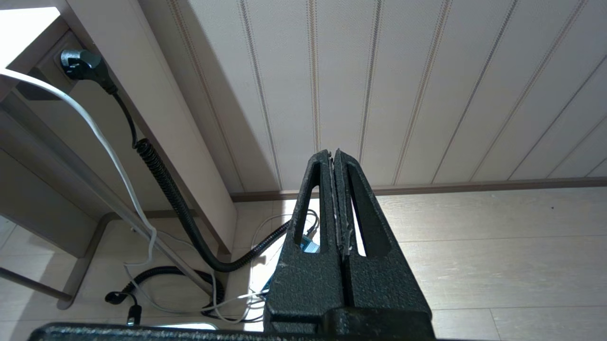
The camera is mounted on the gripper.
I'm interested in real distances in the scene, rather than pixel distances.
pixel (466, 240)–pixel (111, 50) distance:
96.5 centimeters
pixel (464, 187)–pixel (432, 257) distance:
25.3 centimeters
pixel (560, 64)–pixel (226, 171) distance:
86.0 centimeters
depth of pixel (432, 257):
87.9 centimeters
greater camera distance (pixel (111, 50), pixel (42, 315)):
Pixel (42, 315)
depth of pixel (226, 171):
95.4 centimeters
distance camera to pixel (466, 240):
89.6 centimeters
